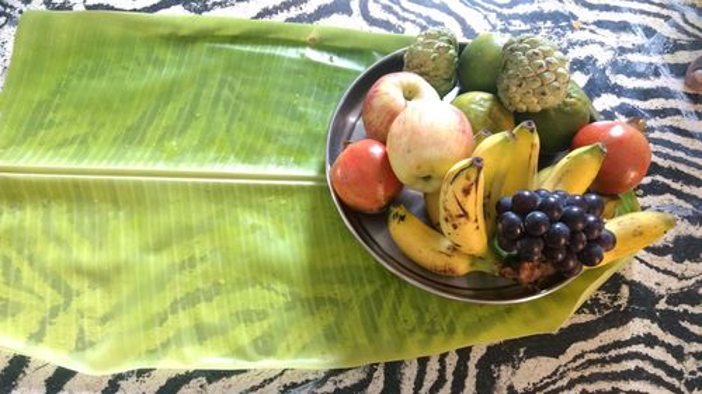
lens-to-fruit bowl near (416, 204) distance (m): 0.859
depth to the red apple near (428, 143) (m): 0.785
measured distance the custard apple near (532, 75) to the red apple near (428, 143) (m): 0.111
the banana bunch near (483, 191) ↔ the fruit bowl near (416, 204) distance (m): 0.099
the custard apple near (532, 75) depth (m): 0.811
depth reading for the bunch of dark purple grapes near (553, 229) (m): 0.728
